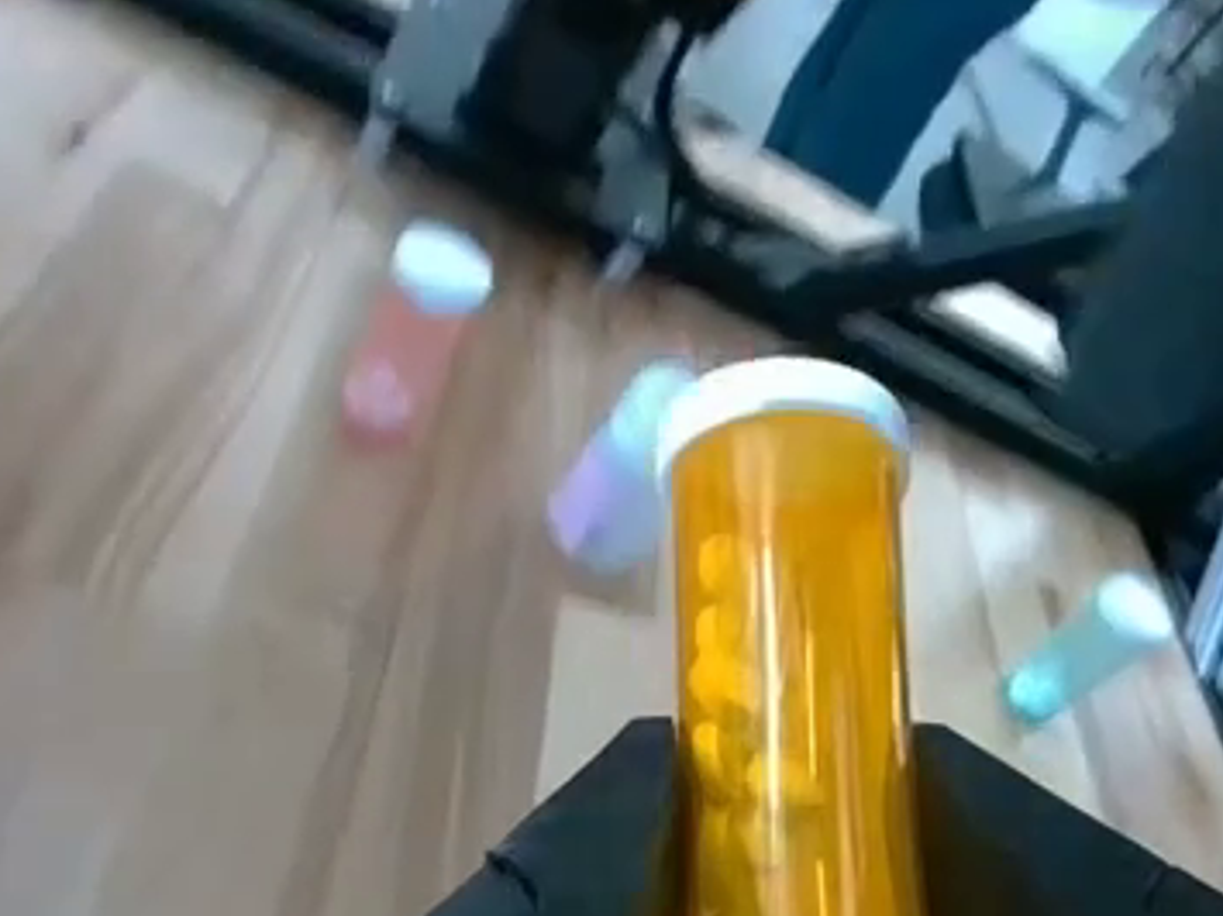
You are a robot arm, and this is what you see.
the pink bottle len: 0.067 meters
